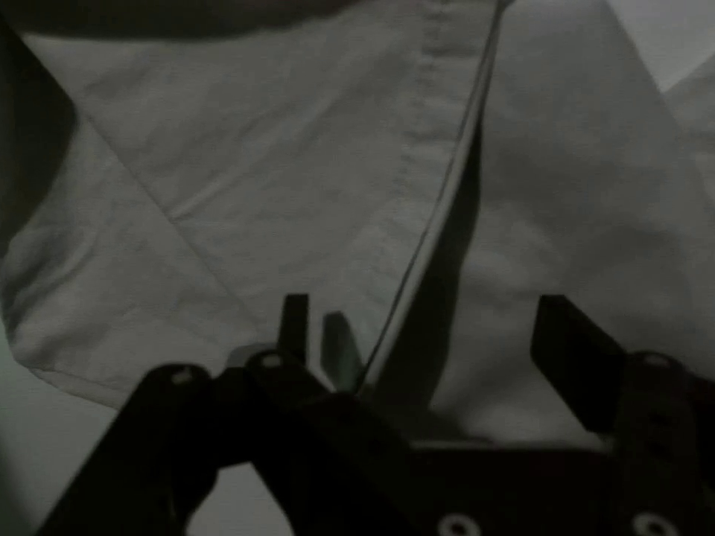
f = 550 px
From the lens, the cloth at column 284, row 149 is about 17.9 centimetres away.
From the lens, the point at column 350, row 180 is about 17.9 centimetres away.
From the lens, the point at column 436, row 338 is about 19.0 centimetres away.
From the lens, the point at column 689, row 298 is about 15.9 centimetres away.
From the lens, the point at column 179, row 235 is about 21.1 centimetres away.
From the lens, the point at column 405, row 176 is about 17.0 centimetres away.
